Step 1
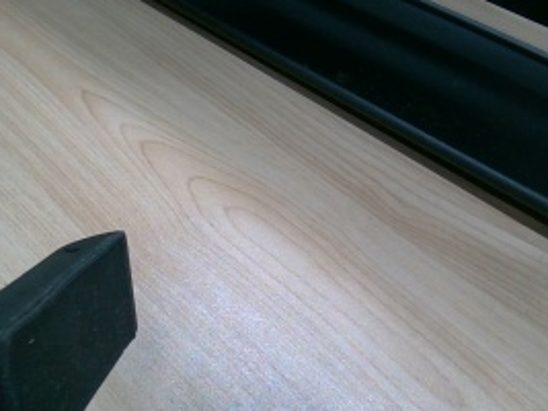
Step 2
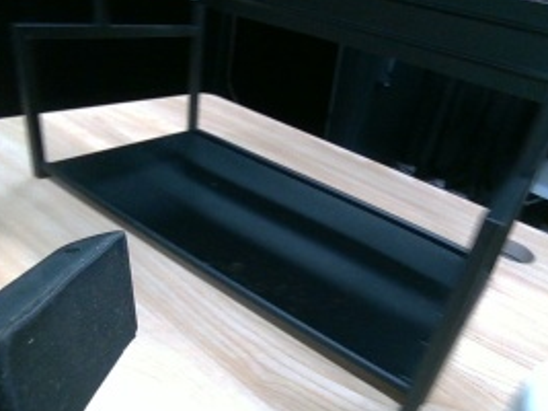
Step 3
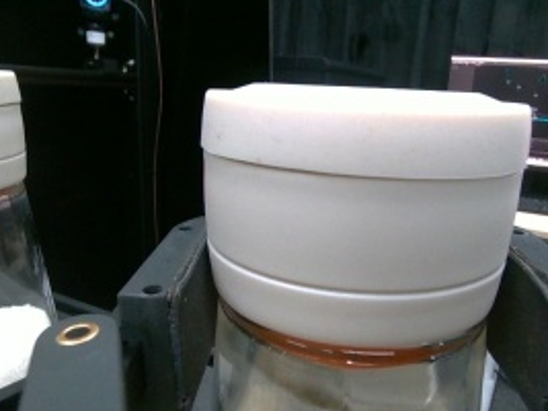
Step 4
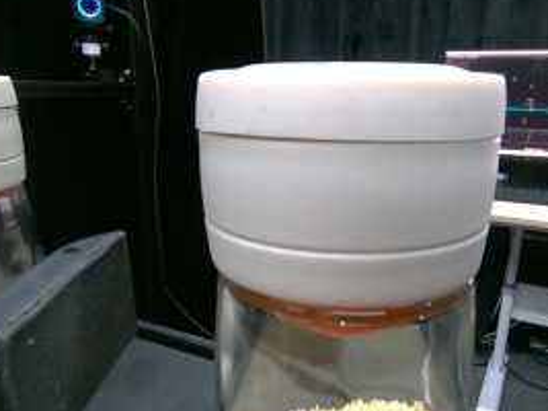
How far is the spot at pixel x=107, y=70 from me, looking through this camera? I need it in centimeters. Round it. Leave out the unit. 118
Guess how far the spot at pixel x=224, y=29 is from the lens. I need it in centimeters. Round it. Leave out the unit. 121
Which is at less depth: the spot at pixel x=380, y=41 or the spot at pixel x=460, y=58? spot at pixel x=460, y=58
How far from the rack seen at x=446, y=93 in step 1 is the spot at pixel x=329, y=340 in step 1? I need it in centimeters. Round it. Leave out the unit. 23
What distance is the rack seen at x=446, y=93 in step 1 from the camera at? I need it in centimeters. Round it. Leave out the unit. 34
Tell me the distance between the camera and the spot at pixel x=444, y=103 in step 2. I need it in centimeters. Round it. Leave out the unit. 217
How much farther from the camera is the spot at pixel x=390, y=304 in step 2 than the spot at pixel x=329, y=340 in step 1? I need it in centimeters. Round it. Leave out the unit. 16
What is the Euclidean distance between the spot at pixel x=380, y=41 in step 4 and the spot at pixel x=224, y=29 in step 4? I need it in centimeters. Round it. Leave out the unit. 111
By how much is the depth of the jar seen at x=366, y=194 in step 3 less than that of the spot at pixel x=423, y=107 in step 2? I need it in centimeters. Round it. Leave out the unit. 218
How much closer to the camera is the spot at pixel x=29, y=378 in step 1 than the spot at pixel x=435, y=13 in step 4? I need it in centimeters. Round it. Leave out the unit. 186
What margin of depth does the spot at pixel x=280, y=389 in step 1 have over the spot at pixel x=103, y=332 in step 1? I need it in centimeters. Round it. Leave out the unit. 10
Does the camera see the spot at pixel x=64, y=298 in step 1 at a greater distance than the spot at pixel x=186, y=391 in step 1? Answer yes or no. No
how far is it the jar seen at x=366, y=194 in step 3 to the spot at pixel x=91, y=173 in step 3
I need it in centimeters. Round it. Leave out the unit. 128
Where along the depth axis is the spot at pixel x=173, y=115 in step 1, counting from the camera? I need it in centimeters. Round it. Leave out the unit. 30
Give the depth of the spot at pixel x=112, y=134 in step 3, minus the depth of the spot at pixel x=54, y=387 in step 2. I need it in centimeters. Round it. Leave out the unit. 119
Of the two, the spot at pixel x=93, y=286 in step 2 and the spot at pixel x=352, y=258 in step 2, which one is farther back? spot at pixel x=352, y=258 in step 2
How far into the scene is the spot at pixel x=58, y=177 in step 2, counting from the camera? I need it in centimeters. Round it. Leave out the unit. 46
